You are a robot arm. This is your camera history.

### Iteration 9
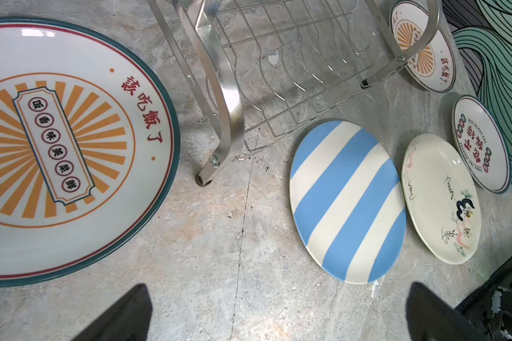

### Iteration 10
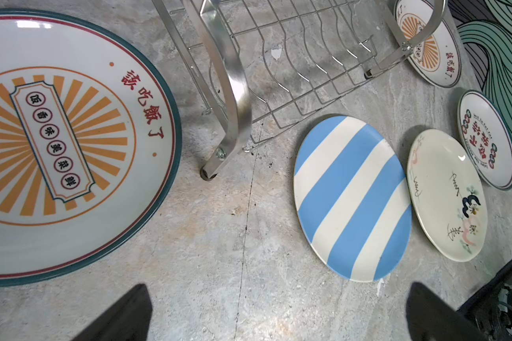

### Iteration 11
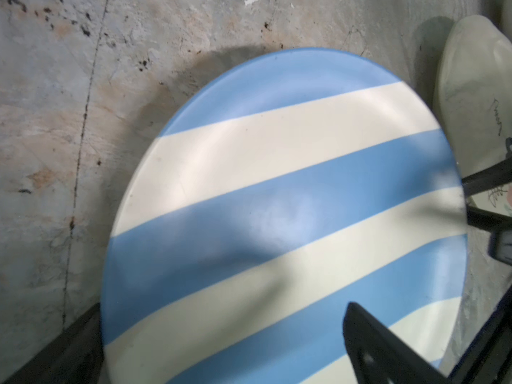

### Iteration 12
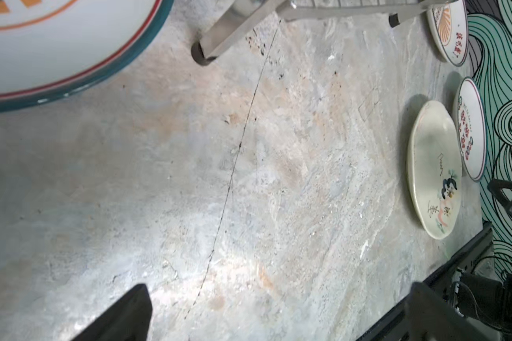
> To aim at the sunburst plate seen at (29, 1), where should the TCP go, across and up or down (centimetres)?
11.8 cm to the left, then 8.7 cm up.
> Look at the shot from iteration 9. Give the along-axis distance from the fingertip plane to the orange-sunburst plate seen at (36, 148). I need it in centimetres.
13.6 cm.
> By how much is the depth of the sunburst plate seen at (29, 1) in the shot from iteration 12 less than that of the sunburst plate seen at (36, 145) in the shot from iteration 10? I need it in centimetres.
8.7 cm.
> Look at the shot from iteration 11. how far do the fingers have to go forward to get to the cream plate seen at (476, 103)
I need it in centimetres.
19.7 cm.
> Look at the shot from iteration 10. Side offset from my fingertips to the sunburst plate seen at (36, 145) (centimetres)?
19.3 cm to the left.
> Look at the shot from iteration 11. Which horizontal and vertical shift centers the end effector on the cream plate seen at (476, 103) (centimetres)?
26.7 cm to the right, then 3.6 cm up.
